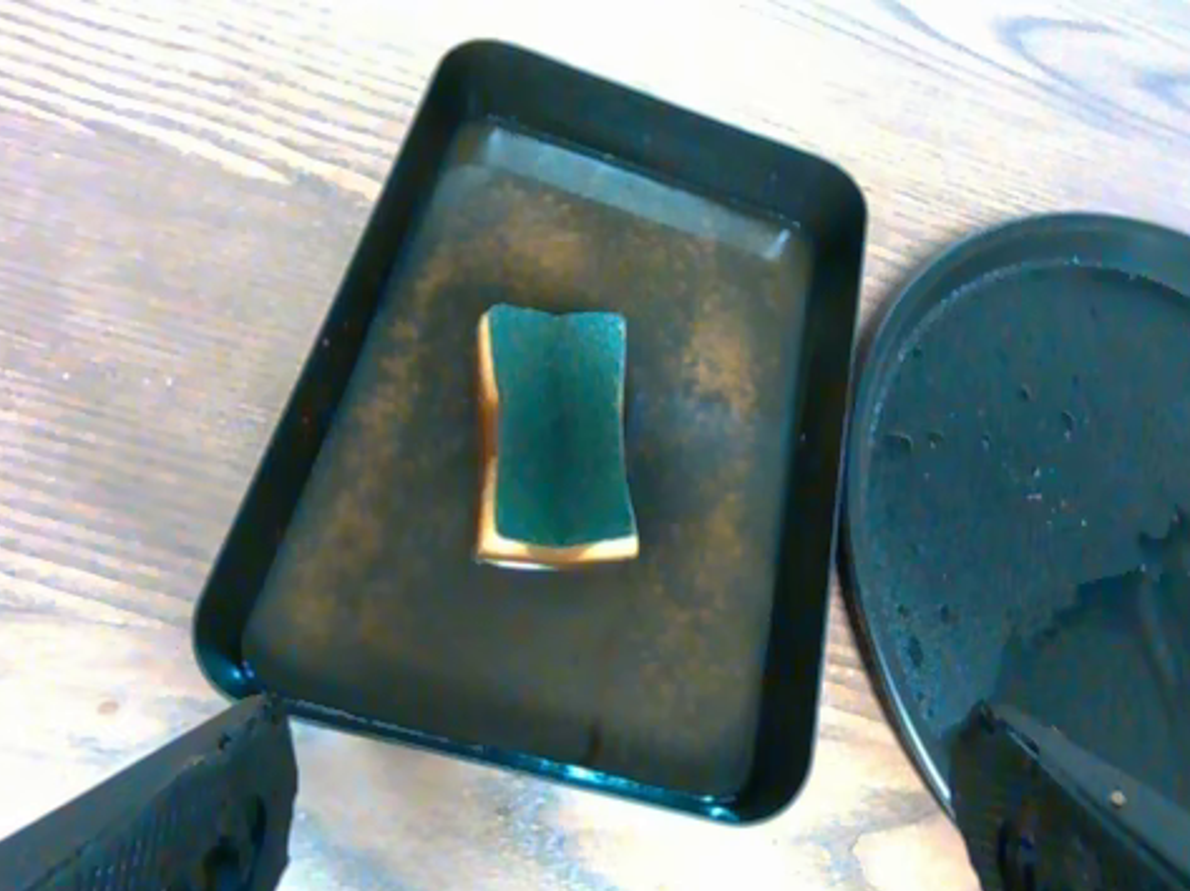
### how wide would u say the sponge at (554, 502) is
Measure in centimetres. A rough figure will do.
5 centimetres

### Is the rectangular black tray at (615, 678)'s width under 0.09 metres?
no

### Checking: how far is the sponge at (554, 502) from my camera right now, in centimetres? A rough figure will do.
27 centimetres

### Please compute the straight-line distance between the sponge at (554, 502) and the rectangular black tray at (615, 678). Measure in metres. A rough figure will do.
0.07 metres

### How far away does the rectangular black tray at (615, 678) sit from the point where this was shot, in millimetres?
285 millimetres

